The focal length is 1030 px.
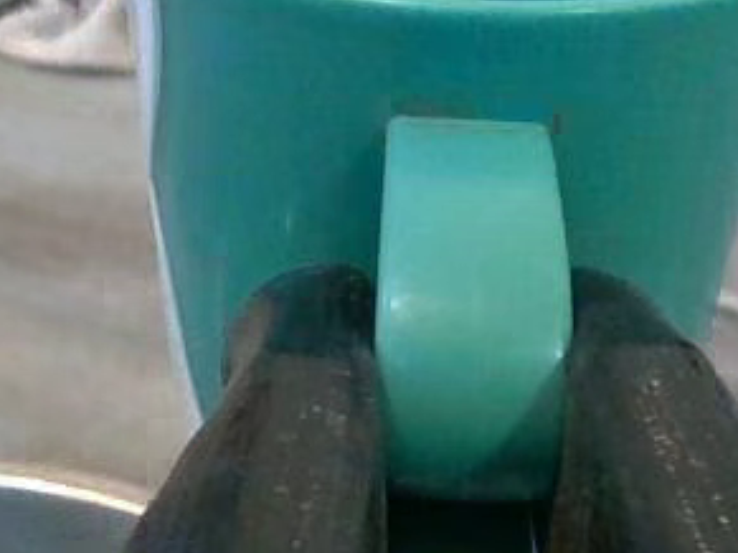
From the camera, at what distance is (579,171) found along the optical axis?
4.12 inches

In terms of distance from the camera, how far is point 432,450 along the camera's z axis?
76 millimetres

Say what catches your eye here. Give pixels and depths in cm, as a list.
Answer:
- teal mug (467,181): 9.0 cm

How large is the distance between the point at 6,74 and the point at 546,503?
29.8 centimetres

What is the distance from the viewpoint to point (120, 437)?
0.192 meters

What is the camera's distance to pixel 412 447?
7.6cm

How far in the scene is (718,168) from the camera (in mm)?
120

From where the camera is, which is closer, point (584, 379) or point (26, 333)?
point (584, 379)

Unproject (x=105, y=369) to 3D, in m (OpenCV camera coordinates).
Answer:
(-0.053, 0.019, 0.209)

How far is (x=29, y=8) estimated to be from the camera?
353mm

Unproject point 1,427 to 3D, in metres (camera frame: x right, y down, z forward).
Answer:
(-0.069, 0.028, 0.193)

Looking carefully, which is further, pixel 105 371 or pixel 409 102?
pixel 105 371

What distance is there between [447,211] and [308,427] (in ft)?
0.086

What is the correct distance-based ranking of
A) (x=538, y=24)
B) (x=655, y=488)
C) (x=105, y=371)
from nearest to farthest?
(x=655, y=488), (x=538, y=24), (x=105, y=371)

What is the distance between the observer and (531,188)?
89 mm

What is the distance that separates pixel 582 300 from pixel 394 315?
0.056 feet

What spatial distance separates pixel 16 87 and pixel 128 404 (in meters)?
0.165

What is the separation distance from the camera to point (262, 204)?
0.114 m
